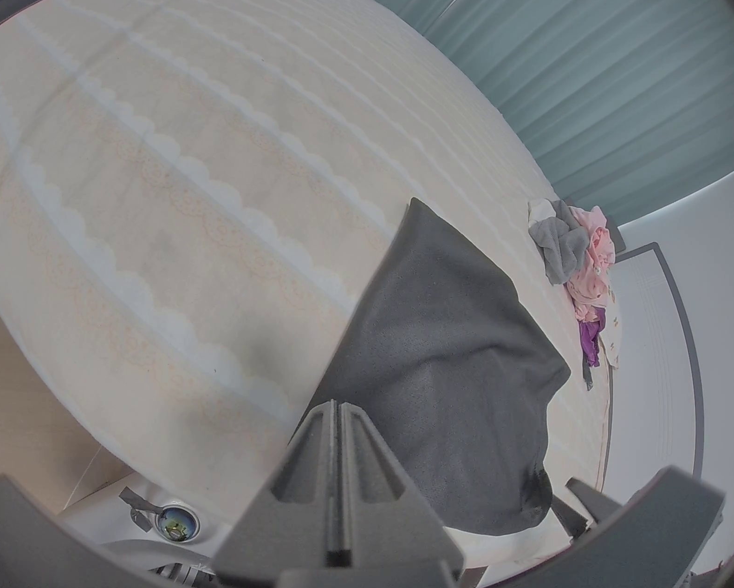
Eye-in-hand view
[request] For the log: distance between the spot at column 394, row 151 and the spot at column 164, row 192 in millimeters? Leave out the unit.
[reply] 221
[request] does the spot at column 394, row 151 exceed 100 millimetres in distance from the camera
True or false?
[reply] True
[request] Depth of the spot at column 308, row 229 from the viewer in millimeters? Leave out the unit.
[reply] 153
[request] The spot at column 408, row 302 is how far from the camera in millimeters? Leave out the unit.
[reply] 157
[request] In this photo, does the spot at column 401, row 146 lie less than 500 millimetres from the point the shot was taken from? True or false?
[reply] True
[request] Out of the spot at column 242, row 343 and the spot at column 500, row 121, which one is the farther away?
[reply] spot at column 500, row 121
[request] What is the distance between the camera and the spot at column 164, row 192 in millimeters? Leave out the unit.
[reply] 103
